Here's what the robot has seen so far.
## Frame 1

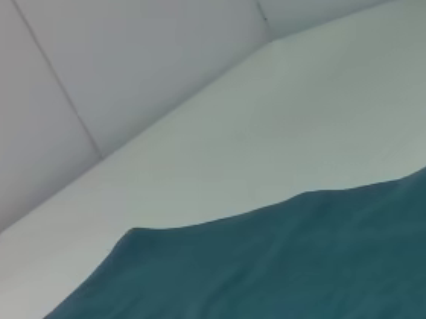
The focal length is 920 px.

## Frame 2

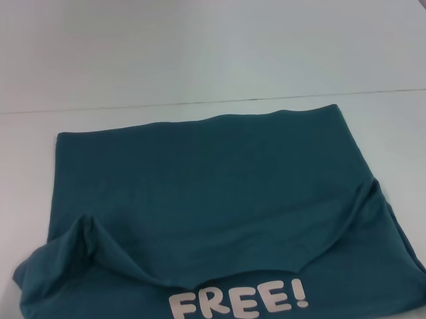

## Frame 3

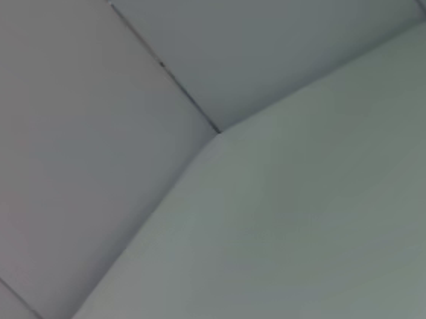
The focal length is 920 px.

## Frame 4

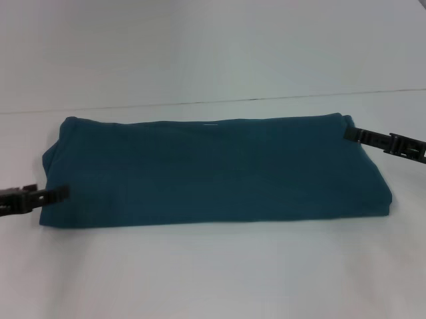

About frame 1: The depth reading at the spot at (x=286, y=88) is 110cm.
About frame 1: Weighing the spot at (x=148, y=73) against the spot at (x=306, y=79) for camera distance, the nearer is the spot at (x=306, y=79).
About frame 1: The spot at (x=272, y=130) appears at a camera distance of 94cm.
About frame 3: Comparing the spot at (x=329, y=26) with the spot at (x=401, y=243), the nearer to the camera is the spot at (x=401, y=243).
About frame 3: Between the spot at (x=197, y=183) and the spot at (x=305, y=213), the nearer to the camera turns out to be the spot at (x=305, y=213).
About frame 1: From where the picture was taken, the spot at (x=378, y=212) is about 58cm away.
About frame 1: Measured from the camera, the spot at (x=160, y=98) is 133cm away.
